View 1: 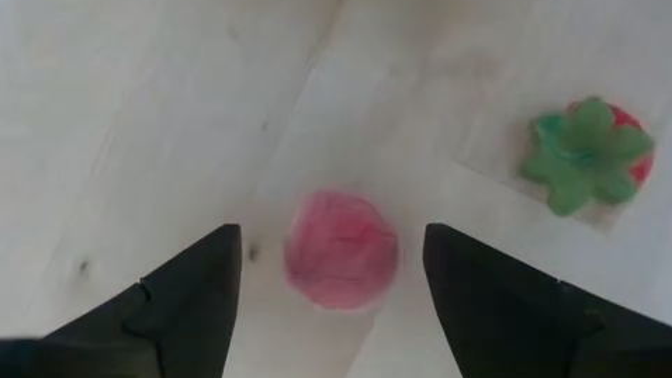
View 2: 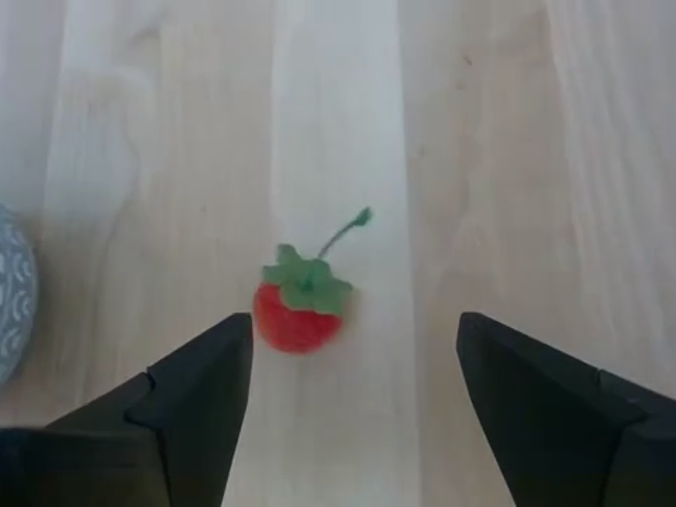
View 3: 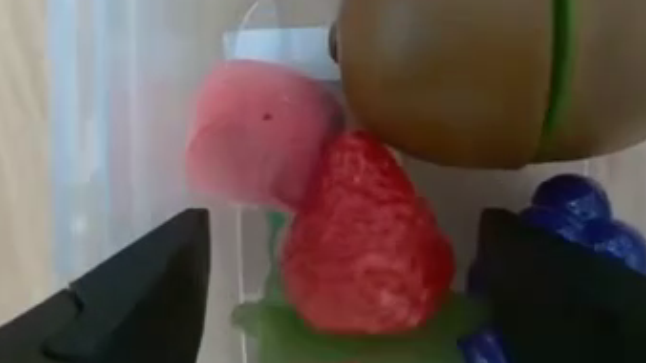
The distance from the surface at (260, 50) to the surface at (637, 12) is 75mm.
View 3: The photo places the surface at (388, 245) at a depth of 106mm.
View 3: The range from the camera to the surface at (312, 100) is 117mm.
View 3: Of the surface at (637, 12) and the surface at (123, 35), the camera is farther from the surface at (123, 35).
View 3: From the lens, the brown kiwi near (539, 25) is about 96mm away.
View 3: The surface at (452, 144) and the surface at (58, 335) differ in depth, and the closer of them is the surface at (58, 335).
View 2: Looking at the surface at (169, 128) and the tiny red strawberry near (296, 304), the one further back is the surface at (169, 128).
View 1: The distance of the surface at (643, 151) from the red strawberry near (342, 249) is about 78mm.
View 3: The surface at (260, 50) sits 137mm from the camera.
